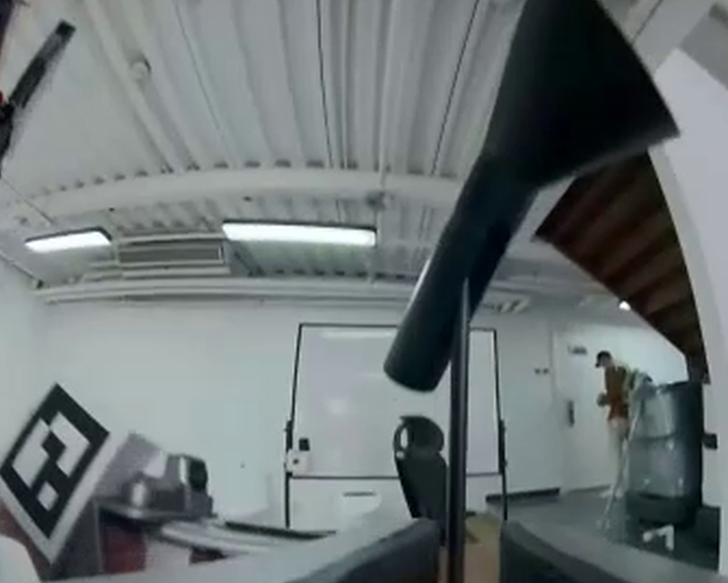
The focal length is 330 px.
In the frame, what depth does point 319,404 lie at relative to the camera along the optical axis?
1837mm

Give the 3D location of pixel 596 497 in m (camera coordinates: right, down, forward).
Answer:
(2.341, 2.124, 2.358)

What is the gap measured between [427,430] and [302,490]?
99.00 inches

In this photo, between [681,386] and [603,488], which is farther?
[603,488]

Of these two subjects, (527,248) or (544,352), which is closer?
(527,248)

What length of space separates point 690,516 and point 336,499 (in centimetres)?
310.1

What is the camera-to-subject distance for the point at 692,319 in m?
1.91

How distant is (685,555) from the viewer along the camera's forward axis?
2.440ft

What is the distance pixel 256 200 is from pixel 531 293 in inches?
111.93

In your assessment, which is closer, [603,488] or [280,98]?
[280,98]

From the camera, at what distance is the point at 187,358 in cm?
372.1

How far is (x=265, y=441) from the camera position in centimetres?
329.7

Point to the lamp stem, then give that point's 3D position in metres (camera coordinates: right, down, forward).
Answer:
[460, 462], at (0.052, 0.099, 0.165)

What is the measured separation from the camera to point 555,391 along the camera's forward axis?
10.598 feet

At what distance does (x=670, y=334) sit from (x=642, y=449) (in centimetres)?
121.4

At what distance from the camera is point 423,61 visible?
5.519 feet

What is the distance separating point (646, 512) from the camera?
4.398 ft

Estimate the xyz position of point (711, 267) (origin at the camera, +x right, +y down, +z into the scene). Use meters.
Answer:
(1.187, -0.160, 0.748)
